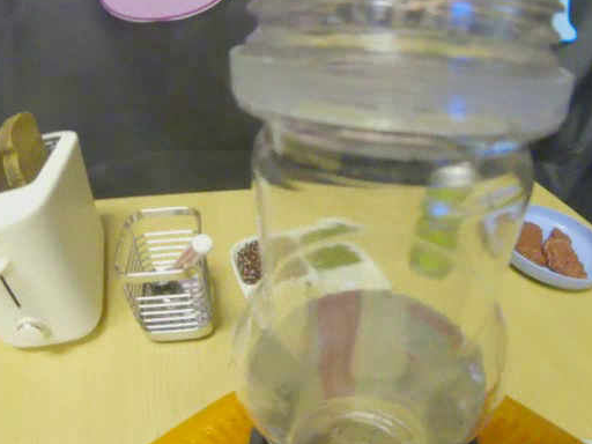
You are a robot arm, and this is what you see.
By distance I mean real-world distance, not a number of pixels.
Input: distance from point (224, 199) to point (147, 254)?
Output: 21.1 cm
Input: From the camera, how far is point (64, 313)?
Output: 27.3 cm
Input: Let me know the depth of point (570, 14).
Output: 57.0 cm
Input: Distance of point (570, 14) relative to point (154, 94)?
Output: 90.8 cm
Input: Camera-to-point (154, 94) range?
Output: 60.0 cm
